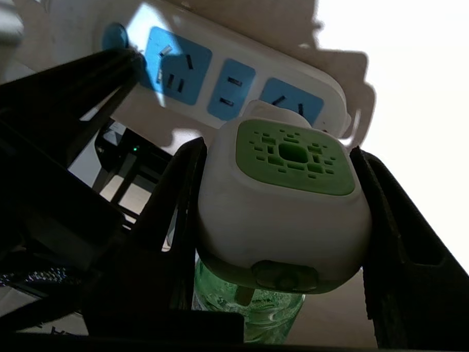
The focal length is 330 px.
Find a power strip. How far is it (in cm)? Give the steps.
Location: (213, 71)
Opposite edges: (177, 111), (215, 24)
Size in pixels = √((215 - 177)² + (111 - 24)²) = 95 px
Real size ≈ 5.9 cm
Distance from the camera = focal length × real size / size in pixels = 330 × 5.9 / 95 = 20.5 cm
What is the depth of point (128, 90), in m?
0.20
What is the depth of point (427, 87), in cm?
20.1
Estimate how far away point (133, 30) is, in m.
0.19
